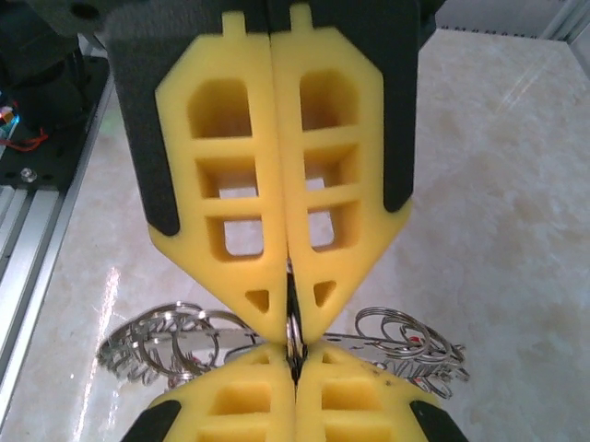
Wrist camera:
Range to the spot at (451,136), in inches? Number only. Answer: 18.6
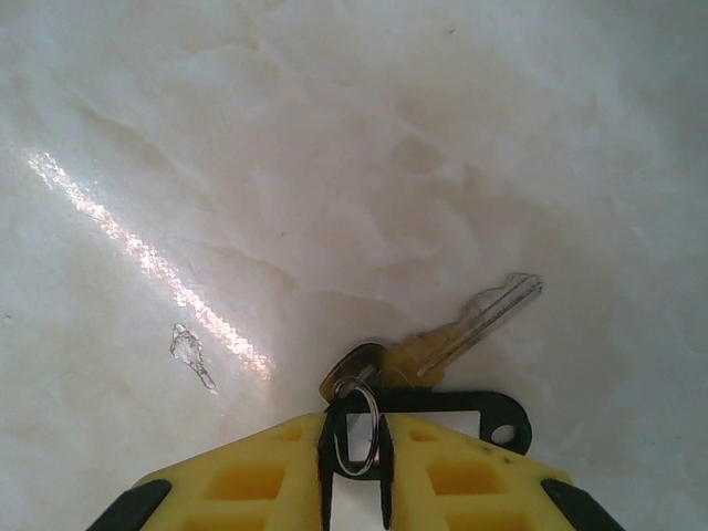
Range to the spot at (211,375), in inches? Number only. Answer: 4.0
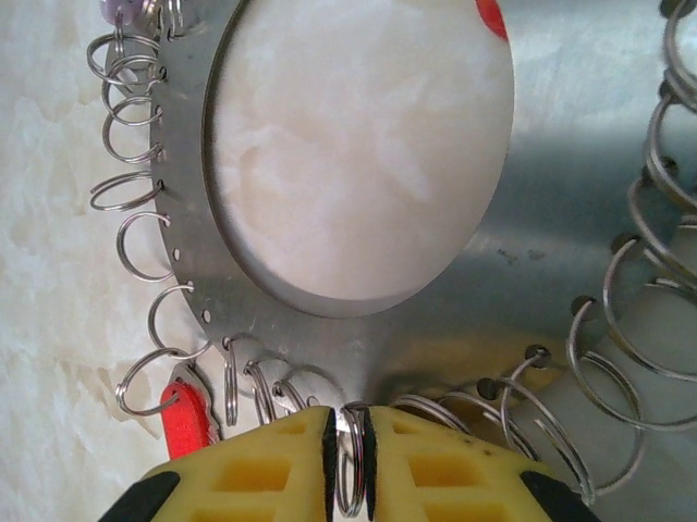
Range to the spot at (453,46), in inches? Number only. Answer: 3.3
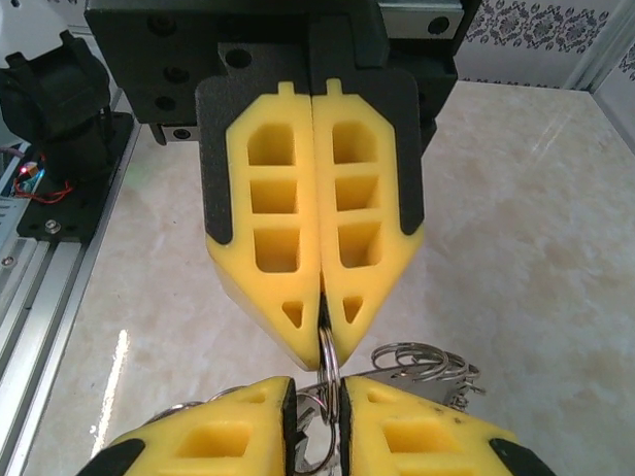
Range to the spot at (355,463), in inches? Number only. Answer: 2.5
